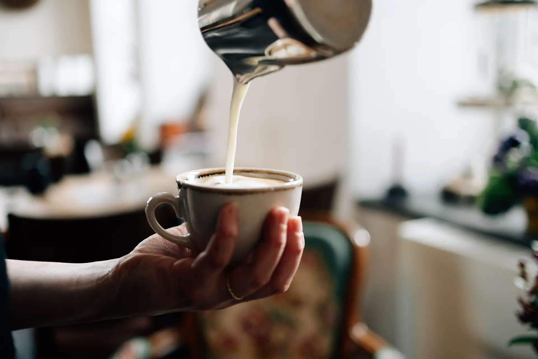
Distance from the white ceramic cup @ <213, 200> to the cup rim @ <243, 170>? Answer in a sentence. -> The estimated distance from the white ceramic cup @ <213, 200> to the cup rim @ <243, 170> is 75 millimeters.
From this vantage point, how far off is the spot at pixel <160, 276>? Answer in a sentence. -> The distance between the lens and the spot at pixel <160, 276> is 569 millimeters.
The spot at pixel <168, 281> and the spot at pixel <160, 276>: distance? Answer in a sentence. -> The real-world distance between the spot at pixel <168, 281> and the spot at pixel <160, 276> is approximately 8 millimeters.
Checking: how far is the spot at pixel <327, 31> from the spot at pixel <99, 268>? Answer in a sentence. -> Taking depth into account, the spot at pixel <327, 31> and the spot at pixel <99, 268> are 263 millimeters apart.
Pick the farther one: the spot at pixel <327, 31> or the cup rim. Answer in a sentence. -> Ranking the spot at pixel <327, 31> and the cup rim by depth, the farther comes out as the cup rim.
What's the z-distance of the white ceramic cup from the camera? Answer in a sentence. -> The distance between the camera and the white ceramic cup comes out to 527 millimeters.
